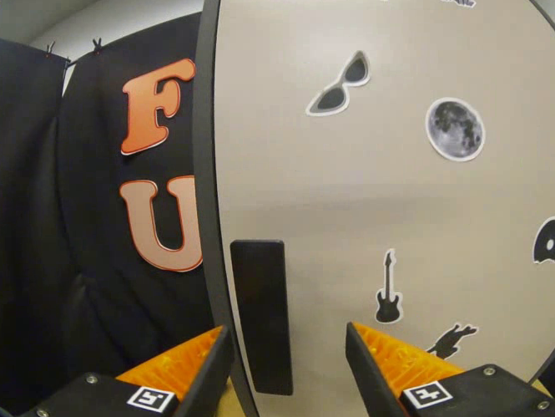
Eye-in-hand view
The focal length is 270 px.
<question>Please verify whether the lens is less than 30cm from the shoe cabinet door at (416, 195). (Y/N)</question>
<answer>Y</answer>
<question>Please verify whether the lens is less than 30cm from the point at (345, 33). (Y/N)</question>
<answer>Y</answer>
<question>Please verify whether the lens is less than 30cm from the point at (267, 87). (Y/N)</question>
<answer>Y</answer>
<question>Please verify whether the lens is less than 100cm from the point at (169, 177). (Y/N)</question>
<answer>Y</answer>
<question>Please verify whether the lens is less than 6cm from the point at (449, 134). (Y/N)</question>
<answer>N</answer>
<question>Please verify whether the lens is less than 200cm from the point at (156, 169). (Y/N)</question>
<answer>Y</answer>
